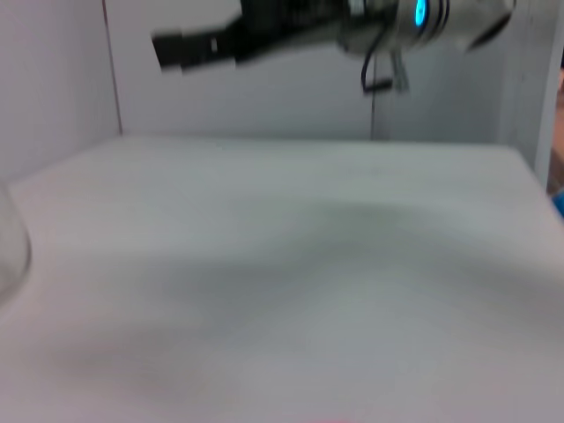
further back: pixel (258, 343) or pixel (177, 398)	pixel (258, 343)
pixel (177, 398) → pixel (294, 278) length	6 inches
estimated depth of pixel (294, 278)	16 inches
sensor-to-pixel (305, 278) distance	16 inches
